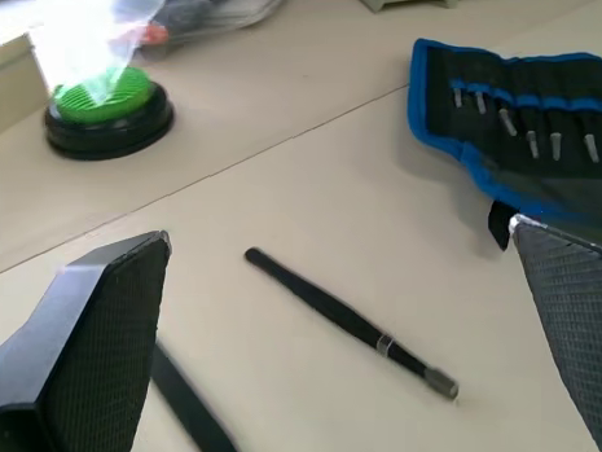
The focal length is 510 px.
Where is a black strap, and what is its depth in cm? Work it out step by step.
Location: (205, 430)
Endpoints: (191, 436), (216, 418)
Size in pixels = √((216 - 191)² + (436 - 418)²) = 31 px
Actual size ≈ 1.1 cm
Distance from the camera = focal length × actual size / size in pixels = 510 × 1.1 / 31 = 18.1 cm
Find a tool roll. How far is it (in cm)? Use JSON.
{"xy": [587, 139], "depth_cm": 30.6}
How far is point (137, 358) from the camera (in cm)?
8.3
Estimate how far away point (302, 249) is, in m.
0.272
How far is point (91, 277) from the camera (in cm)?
7.3
